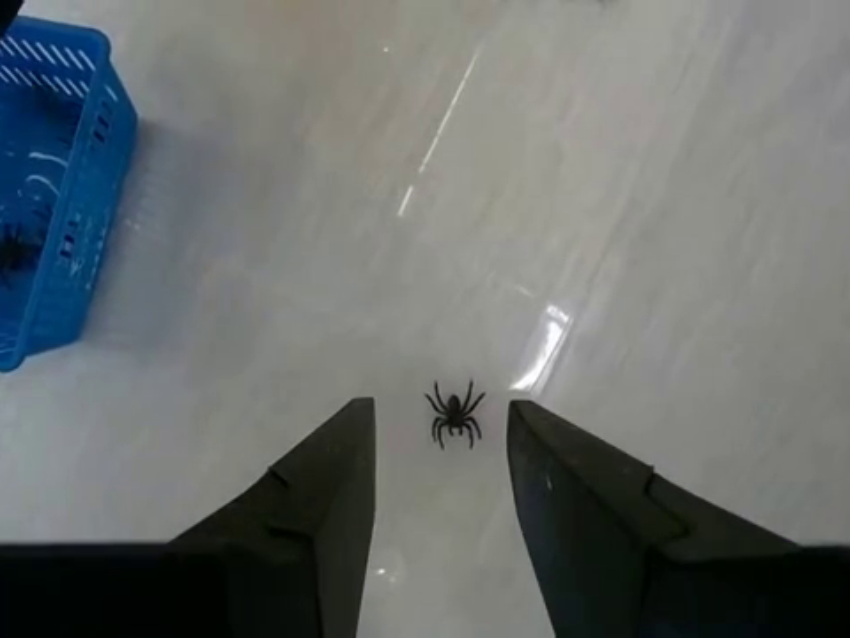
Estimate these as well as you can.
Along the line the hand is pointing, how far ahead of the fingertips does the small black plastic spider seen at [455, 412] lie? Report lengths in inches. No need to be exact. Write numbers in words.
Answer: six inches
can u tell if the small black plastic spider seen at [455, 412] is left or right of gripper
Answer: right
